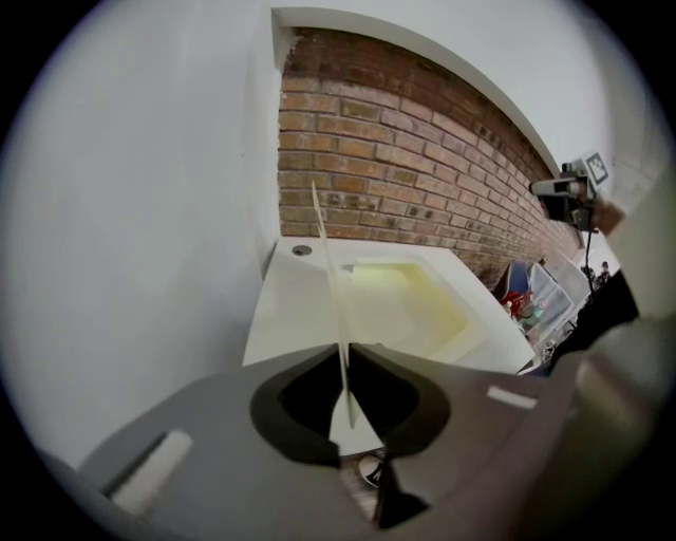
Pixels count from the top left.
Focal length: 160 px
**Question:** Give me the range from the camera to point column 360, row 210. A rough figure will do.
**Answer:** 555 mm

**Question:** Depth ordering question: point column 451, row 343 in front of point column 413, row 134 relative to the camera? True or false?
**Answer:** true

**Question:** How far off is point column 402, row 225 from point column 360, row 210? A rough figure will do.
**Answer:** 196 mm

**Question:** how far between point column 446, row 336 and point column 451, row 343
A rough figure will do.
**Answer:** 22 mm

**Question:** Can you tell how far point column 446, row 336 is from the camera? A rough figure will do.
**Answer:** 328 mm

